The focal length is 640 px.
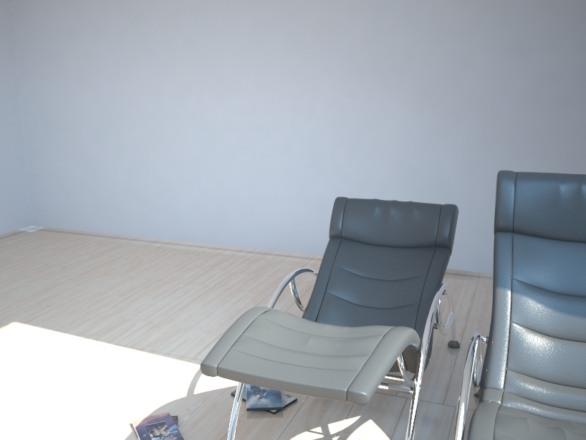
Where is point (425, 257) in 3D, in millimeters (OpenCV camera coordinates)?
(747, 212, 3637)

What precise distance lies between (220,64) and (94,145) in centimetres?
172

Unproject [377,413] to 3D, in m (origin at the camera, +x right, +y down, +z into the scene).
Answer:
(0.43, 0.99, 3.30)

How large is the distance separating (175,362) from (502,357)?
6.46ft

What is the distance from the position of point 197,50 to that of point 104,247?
218cm

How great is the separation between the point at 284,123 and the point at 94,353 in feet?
9.18

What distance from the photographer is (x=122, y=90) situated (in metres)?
6.35

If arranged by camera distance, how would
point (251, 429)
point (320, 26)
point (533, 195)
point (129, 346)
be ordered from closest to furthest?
point (533, 195)
point (251, 429)
point (129, 346)
point (320, 26)

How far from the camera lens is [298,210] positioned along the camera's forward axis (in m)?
5.96

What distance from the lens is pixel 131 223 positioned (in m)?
6.66

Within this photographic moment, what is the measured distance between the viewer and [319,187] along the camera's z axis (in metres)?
5.84

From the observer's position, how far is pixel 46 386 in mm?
3540

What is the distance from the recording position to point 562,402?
263 cm

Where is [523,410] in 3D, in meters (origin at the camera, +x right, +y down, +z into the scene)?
(0.92, 0.76, 2.61)

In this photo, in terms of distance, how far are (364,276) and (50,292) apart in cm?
277

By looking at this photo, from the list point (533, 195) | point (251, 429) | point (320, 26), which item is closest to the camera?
point (533, 195)

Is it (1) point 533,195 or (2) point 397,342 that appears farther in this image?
(1) point 533,195

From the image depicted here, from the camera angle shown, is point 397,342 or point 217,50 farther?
point 217,50

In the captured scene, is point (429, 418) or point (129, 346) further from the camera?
point (129, 346)

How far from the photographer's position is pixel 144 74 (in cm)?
623

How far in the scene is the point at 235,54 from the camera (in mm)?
5847

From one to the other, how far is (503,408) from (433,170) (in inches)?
125

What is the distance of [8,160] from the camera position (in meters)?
6.74
